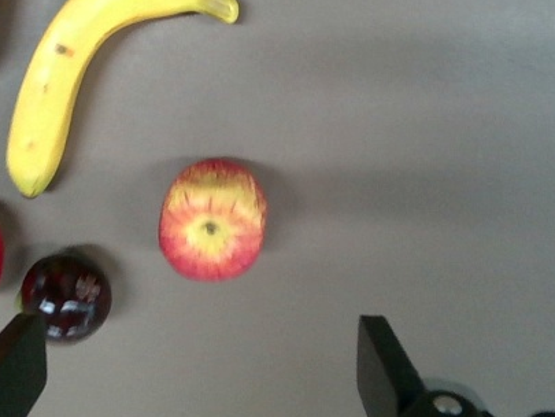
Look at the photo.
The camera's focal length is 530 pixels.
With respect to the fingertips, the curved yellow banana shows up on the left side of the frame.
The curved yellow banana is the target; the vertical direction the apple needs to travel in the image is up.
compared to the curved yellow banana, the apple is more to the right in this shot.
